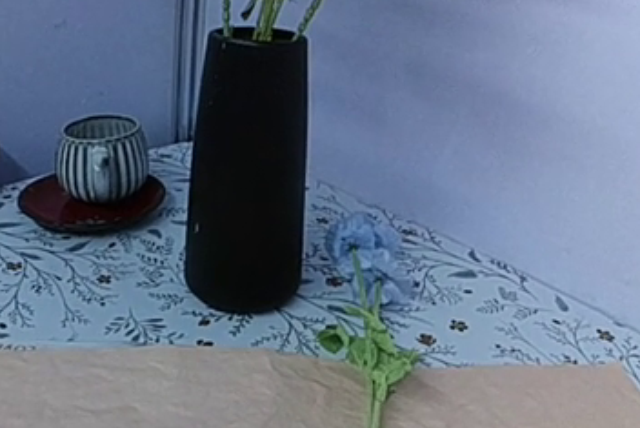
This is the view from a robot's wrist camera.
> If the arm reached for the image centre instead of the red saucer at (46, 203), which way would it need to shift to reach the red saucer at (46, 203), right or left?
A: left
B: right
A
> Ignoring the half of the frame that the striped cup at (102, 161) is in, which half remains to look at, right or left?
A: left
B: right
B
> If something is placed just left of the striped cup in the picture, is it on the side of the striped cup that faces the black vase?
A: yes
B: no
B
